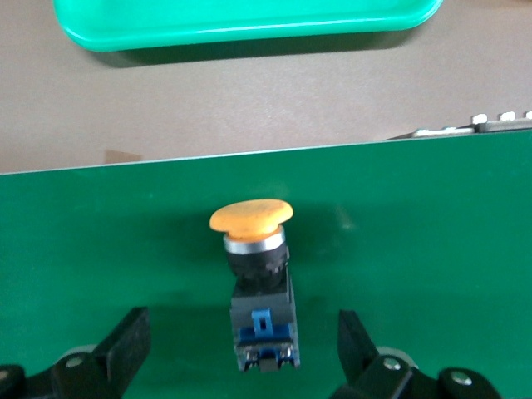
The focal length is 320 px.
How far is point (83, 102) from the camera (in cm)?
24.0
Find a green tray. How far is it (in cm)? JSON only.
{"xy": [102, 25], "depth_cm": 22.5}
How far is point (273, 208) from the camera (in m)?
0.16
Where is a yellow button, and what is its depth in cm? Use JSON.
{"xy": [252, 220], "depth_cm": 14.7}
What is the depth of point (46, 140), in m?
0.24
